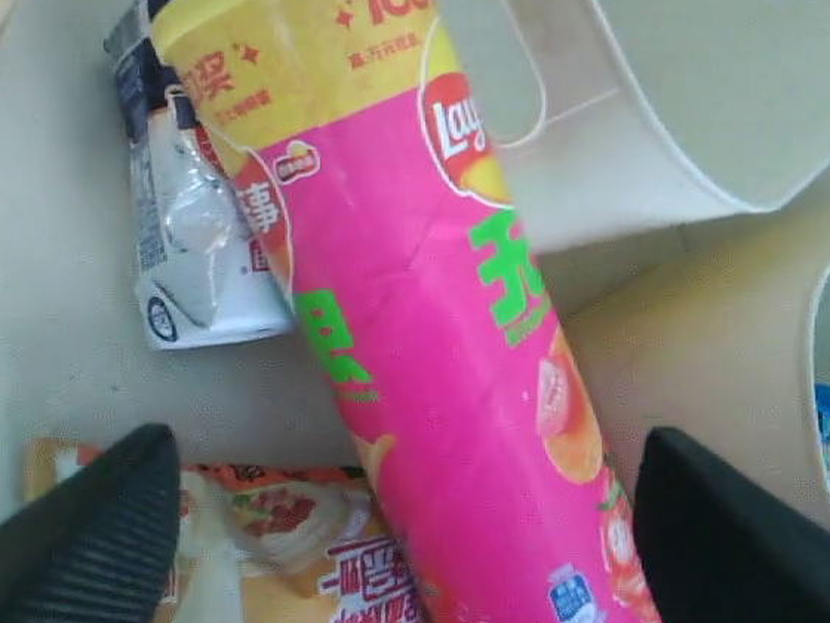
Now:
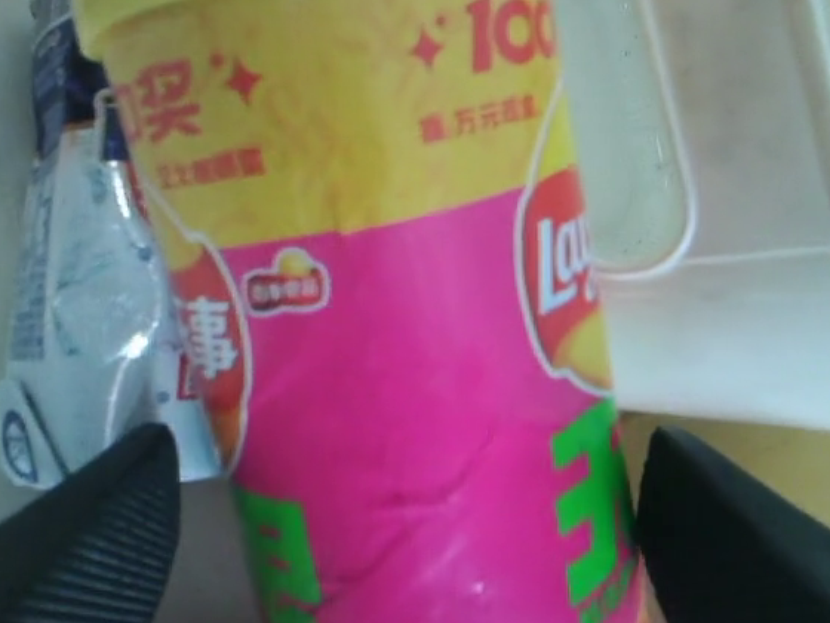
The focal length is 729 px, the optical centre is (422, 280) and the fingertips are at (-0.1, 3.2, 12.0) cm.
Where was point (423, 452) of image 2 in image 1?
[390, 243]
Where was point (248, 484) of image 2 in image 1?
[300, 288]
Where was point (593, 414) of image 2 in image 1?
[495, 218]
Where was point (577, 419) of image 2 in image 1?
[483, 220]
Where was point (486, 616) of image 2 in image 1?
[446, 333]
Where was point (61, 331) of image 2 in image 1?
[173, 240]
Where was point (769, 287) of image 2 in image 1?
[593, 125]
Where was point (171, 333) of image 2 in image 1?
[240, 229]
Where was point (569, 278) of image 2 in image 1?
[461, 136]
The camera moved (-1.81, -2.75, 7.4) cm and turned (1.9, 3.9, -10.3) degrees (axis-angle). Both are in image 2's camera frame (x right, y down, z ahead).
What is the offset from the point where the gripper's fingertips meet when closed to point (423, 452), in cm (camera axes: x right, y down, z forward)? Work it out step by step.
Same point in image 1: (390, 243)
Lens distortion: small
Without the rotation = (390, 243) rotated by (-1.9, -3.9, 10.3) degrees = (345, 257)
Shift in y = 257 - 452 = -195 px
Pixels from centre = 257 - 280 = -23 px
Depth = (focal length * move down - pixels from centre * move ahead) / shift = (729 * (-2.75) - (-23) * 7.4) / (-195) = (-2004.75 - (-170.2)) / (-195) = -1834.55 / (-195) = 9.4 cm
Right of the camera = (x - centre x) * depth / focal length = (423 - 422) * 9.4 / 729 = 0.0 cm
Down from the camera = (y - centre y) * depth / focal length = (452 - 280) * 9.4 / 729 = 2.2 cm
From the fingertips = (right, down, depth) - fingertips = (0.0, 2.2, 9.4) - (-0.1, 3.2, 12.0) = (0.1, -1.0, -2.6) cm
Is that point where the fingertips would close? no
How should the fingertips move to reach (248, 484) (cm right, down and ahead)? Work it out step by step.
Same point in image 1: (300, 288)
Lens distortion: small
Without the rotation = (300, 288) rotated by (-1.9, -3.9, 10.3) degrees = (247, 286)
Shift in y = 286 - 484 = -198 px
Pixels from centre = 286 - 280 = 6 px
Depth = (focal length * move down - pixels from centre * move ahead) / shift = (729 * (-2.75) - 6 * 7.4) / (-198) = (-2004.75 - 44.4) / (-198) = -2049.15 / (-198) = 10.3 cm
Right of the camera = (x - centre x) * depth / focal length = (248 - 422) * 10.3 / 729 = -2.5 cm
Down from the camera = (y - centre y) * depth / focal length = (484 - 280) * 10.3 / 729 = 2.9 cm
From the fingertips = (right, down, depth) - fingertips = (-2.5, 2.9, 10.3) - (-0.1, 3.2, 12.0) = (-2.4, -0.3, -1.7) cm
Is that point where the fingertips would close? maybe
